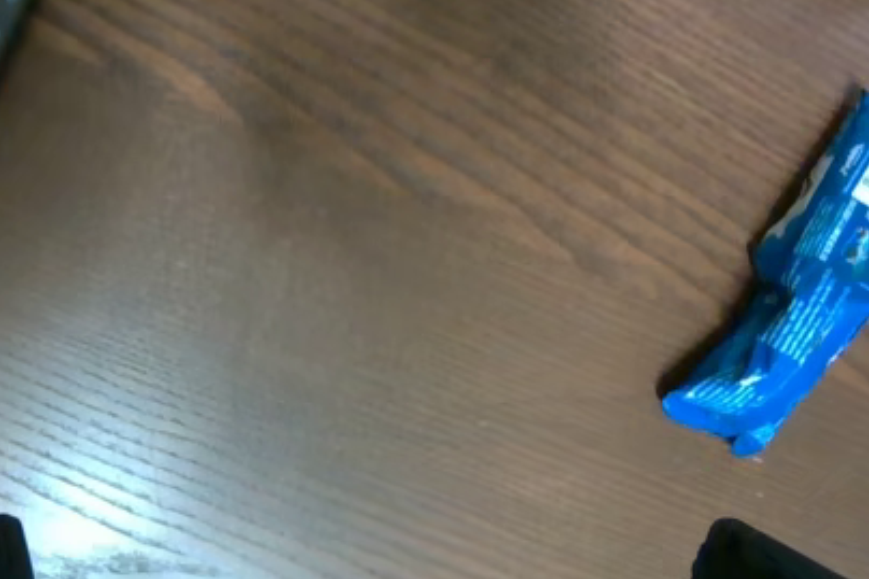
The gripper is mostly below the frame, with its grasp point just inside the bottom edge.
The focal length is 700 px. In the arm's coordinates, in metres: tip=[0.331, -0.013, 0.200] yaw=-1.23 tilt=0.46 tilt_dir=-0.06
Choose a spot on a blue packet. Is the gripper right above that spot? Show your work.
Blue packet: at (829, 250)
Spot straight below the gripper: (260, 373)
Error right in the picture ~ 0.241 m
Error up in the picture ~ 0.054 m
Picture right, in the arm's axes = (cos(yaw), sin(yaw)) = (cos(-1.23), sin(-1.23)) = (0.334, -0.942)
Picture up, in the arm's axes = (-sin(yaw), cos(yaw)) = (0.942, 0.334)
Move = error right * picture right + error up * picture up = 0.241 * (0.334, -0.942) + 0.054 * (0.942, 0.334) = (0.131, -0.209) m
New position = tip + move = (0.331, -0.013) + (0.131, -0.209) = (0.462, -0.222) m
Length of the move = sqrt(0.131**2 + (-0.209)**2) = 0.247 m
Lined up (within 0.02 m)? 0.247 >= 0.02, so no
